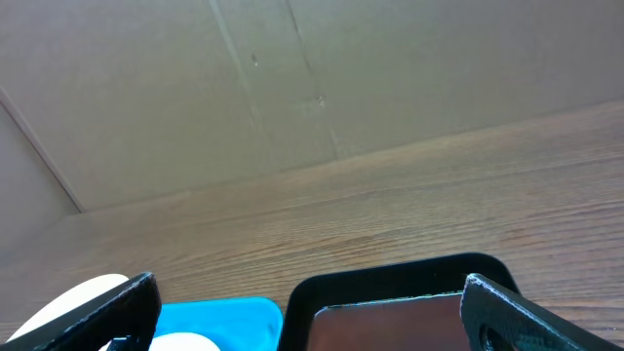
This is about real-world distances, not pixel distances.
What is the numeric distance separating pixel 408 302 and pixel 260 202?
1.194 feet

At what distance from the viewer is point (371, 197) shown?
0.48 meters

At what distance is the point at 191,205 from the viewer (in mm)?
706

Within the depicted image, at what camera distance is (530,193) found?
374 mm

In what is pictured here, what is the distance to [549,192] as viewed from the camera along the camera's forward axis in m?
0.36

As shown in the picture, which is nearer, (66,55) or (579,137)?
(579,137)

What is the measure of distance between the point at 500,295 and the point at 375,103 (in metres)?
0.54

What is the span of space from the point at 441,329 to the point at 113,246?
2.113 ft

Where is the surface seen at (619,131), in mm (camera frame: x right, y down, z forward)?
(418, -58, 422)

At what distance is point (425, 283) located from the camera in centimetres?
29.0

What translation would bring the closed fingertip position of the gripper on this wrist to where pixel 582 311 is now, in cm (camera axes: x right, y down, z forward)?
(21.0, 7.1, 14.6)

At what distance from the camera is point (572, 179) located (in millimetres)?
370

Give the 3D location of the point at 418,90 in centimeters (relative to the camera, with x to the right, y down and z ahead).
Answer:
(19.4, -14.9, 56.0)

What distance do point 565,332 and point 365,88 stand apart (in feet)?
1.83

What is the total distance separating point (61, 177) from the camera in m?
0.91

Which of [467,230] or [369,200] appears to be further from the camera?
[369,200]

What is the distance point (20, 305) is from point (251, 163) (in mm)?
485

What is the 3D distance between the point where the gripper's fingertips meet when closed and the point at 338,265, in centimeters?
29.4

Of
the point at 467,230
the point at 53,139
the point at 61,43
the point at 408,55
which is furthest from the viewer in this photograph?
the point at 53,139

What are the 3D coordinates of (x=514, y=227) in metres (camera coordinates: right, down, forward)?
(0.220, 0.058, 0.337)

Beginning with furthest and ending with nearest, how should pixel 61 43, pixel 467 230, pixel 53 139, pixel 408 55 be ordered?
1. pixel 53 139
2. pixel 61 43
3. pixel 408 55
4. pixel 467 230

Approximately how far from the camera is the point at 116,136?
0.78 meters

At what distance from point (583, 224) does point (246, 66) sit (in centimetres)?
56.5

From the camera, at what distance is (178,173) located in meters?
0.79

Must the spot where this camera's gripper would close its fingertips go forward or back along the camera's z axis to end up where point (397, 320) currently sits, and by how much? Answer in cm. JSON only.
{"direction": "forward", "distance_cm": 18.9}

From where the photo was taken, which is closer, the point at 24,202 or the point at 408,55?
the point at 408,55

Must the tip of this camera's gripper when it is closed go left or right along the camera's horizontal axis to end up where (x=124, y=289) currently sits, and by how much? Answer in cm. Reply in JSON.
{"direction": "left", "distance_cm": 4.7}
